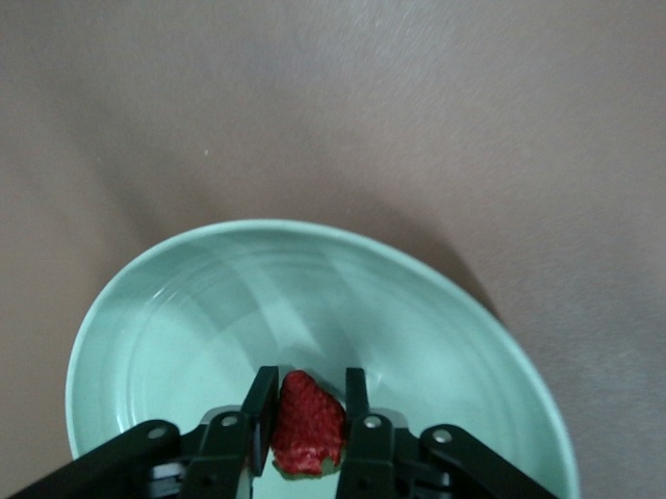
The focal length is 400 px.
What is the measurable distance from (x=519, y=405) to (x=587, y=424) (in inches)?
1.33

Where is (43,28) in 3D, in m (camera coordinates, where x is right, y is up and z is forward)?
(-0.117, 0.090, 0.160)

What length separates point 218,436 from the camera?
0.367ft

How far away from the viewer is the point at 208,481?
3.43 inches

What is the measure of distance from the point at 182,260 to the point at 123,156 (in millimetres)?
55

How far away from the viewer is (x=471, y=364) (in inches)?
5.46

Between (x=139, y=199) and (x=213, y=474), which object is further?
(x=139, y=199)

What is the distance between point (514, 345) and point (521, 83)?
8.1 cm

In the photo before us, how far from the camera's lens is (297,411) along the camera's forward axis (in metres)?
0.143

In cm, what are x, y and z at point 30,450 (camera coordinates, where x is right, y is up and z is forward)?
(-16.9, -10.9, 22.2)

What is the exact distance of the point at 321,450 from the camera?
0.136m

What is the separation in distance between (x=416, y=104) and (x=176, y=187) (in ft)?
0.322

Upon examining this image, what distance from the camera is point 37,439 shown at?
218 mm

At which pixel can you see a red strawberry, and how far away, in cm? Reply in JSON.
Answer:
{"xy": [308, 424], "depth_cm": 14.0}

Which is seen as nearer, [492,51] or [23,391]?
[492,51]

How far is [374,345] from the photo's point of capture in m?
0.153

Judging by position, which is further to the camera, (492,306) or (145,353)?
(145,353)

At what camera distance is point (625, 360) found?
0.136 meters
